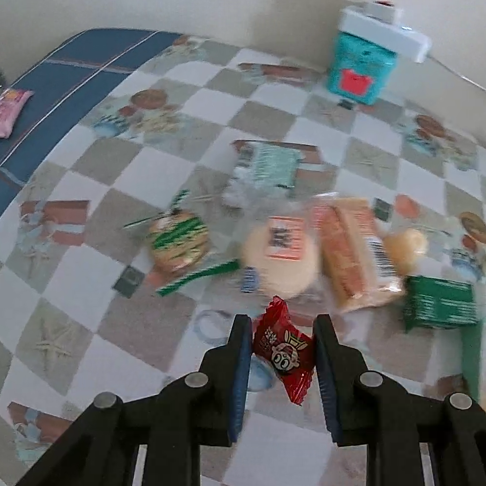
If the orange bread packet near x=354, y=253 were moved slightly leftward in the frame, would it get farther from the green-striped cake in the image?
no
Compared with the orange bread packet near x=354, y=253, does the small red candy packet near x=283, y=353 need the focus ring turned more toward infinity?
no
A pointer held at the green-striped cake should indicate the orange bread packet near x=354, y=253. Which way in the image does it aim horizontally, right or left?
right
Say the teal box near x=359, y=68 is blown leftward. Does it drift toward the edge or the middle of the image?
the middle
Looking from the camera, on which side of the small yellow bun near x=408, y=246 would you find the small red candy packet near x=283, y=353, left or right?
left
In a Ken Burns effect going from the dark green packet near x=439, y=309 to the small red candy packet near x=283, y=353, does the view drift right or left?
left
